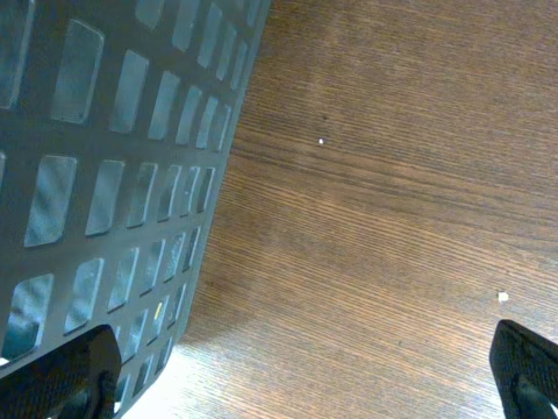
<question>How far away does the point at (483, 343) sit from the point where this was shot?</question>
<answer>about 23.2 cm</answer>
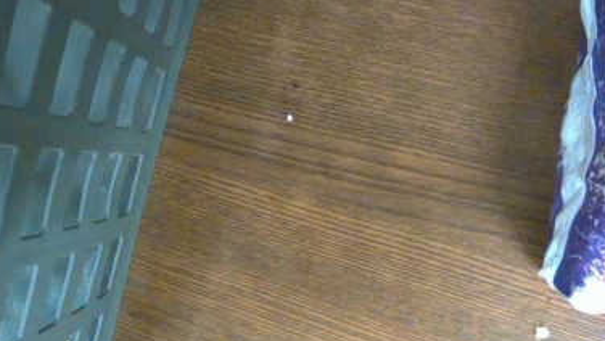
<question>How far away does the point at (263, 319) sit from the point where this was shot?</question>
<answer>about 26.1 cm</answer>
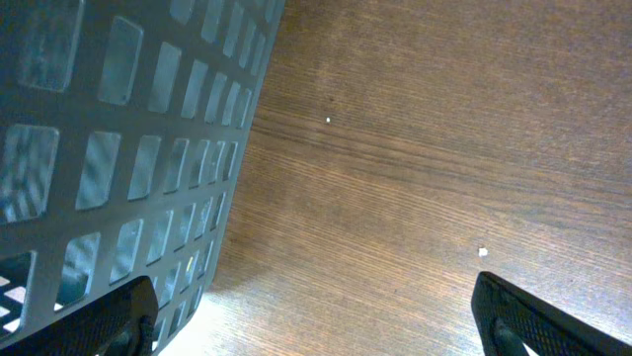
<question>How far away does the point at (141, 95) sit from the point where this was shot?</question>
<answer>about 12.0 cm</answer>
